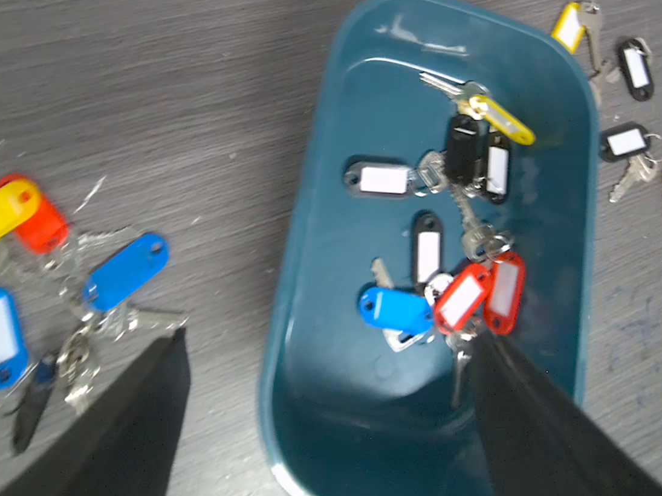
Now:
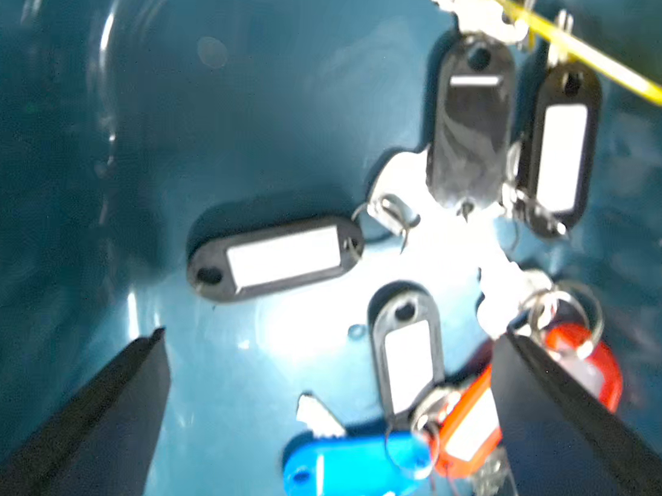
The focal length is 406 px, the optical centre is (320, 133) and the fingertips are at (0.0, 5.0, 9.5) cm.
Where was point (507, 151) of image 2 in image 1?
[476, 162]
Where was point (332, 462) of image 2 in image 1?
[385, 301]
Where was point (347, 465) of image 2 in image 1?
[393, 305]
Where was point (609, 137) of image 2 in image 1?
[516, 167]
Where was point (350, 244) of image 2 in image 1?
[410, 184]
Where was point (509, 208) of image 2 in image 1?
[476, 187]
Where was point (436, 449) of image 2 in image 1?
[436, 309]
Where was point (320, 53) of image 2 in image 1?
[408, 106]
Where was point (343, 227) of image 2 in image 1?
[408, 174]
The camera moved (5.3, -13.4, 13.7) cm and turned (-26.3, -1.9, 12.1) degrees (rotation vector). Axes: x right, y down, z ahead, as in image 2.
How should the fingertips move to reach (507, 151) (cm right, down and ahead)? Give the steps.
Same point in image 1: (476, 162)
Lens distortion: small
Without the rotation = (476, 162) rotated by (26.3, 1.9, -12.1) degrees = (490, -73)
Shift in y = -73 − 151 = -224 px
Pixels from centre = -73 − 133 = -206 px
Depth = (focal length × move down − pixels from centre × move ahead) ÷ shift = (406 × (-13.4) − (-206) × 13.7) ÷ (-224) = (-5440.4 − (-2822.2)) ÷ (-224) = -2618.2 ÷ (-224) = 11.7 cm
Right of the camera = (x − centre x) × depth ÷ focal length = (507 − 320) × 11.7 ÷ 406 = 5.4 cm
Down from the camera = (y − centre y) × depth ÷ focal length = (151 − 133) × 11.7 ÷ 406 = 0.5 cm
Offset = (right, down, depth) − fingertips = (5.4, 0.5, 11.7) − (0.0, 5.0, 9.5) = (5.4, -4.5, 2.2) cm
Would the fingertips close on that exact spot? no
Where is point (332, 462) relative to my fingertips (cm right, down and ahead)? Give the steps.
Same point in image 1: (385, 301)
Lens distortion: small
Without the rotation = (385, 301) rotated by (26.3, 1.9, -12.1) degrees = (407, 90)
Shift in y = 90 − 462 = -372 px
Pixels from centre = 90 − 133 = -43 px
Depth = (focal length × move down − pixels from centre × move ahead) ÷ shift = (406 × (-13.4) − (-43) × 13.7) ÷ (-372) = (-5440.4 − (-589.1)) ÷ (-372) = -4851.3 ÷ (-372) = 13.0 cm
Right of the camera ≈ 0.4 cm
Down from the camera ≈ 9.9 cm
Offset = (right, down, depth) − fingertips = (0.4, 9.9, 13.0) − (0.0, 5.0, 9.5) = (0.4, 4.9, 3.5) cm
Would the fingertips close on that exact spot? no
